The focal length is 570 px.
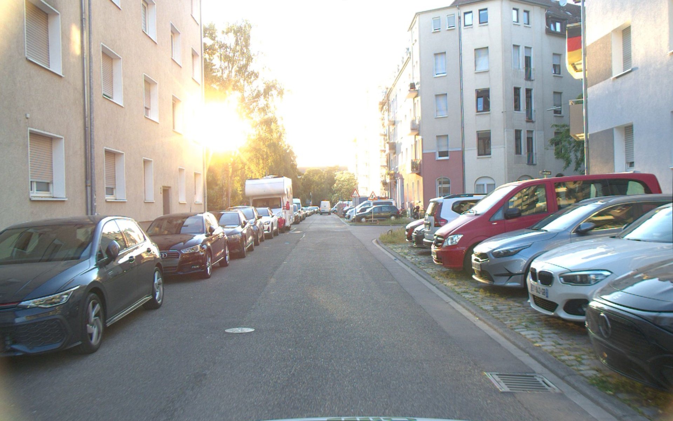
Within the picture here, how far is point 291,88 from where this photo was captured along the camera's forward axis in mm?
50061

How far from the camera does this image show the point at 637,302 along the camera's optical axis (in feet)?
14.2

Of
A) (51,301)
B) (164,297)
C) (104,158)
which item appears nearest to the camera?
(51,301)

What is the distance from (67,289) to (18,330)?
0.57 meters

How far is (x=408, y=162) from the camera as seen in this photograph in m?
53.5

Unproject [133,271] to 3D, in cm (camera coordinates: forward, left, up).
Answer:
(748, 276, -81)

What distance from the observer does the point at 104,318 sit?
6404 mm

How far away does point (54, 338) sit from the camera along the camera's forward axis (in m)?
5.38

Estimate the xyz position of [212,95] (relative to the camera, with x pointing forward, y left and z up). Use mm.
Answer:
(38423, 8763, 7196)

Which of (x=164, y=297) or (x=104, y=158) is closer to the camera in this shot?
(x=164, y=297)

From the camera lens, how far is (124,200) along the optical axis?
19016 mm

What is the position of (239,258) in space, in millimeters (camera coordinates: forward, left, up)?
(16198, 2928, -1403)

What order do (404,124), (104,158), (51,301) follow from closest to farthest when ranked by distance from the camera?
1. (51,301)
2. (104,158)
3. (404,124)

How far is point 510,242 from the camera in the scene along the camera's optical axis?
9.17 meters

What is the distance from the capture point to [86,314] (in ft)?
19.4

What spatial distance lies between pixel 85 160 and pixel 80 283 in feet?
37.2

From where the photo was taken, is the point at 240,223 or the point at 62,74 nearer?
the point at 62,74

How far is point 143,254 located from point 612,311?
6.04 metres

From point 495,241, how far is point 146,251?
556 centimetres

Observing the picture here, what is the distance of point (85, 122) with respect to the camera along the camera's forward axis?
1604 cm

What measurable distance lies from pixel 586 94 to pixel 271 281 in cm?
1346

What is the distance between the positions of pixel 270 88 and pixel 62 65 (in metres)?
31.5

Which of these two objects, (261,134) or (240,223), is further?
(261,134)
